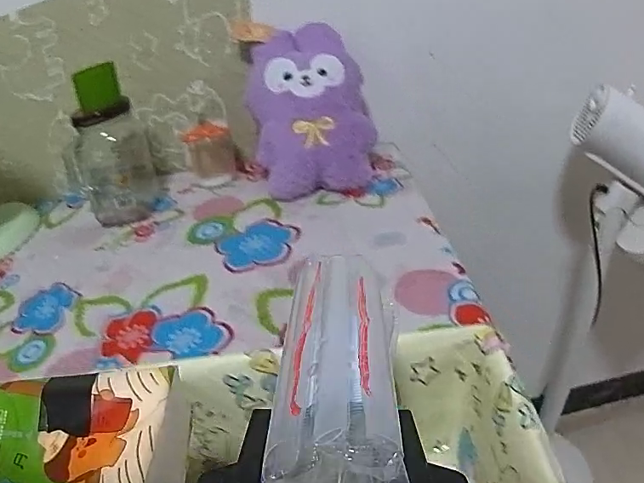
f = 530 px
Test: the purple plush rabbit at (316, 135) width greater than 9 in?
No
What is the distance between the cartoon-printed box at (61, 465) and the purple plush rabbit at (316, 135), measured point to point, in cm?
48.9 cm
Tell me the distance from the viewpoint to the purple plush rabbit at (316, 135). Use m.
0.554 m
